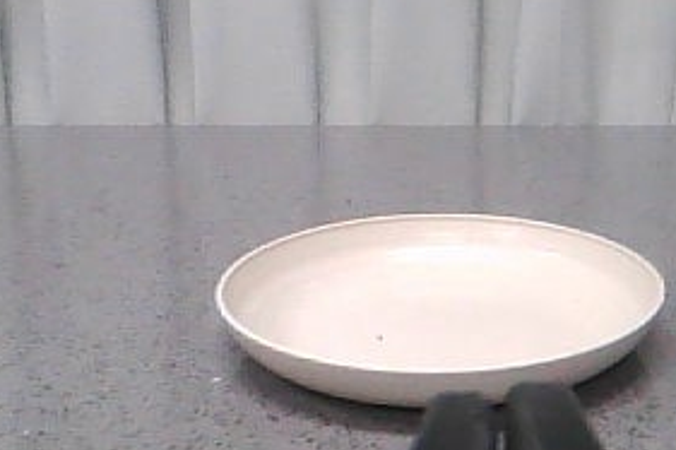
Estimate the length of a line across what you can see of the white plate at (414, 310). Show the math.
True size ≈ 18.9 cm
Opposite edges: (220, 310), (657, 310)
Size in pixels = 657 − 220 = 437 px
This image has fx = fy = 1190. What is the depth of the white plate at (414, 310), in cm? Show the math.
Distance = focal length × true size / size in pixels = 1190 × 18.9 / 437 = 51.5 cm
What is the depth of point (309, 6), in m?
0.949
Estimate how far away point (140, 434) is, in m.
0.448
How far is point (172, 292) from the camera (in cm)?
59.2
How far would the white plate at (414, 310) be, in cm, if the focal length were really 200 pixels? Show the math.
Distance = focal length × true size / size in pixels = 200 × 18.9 / 437 = 8.6 cm
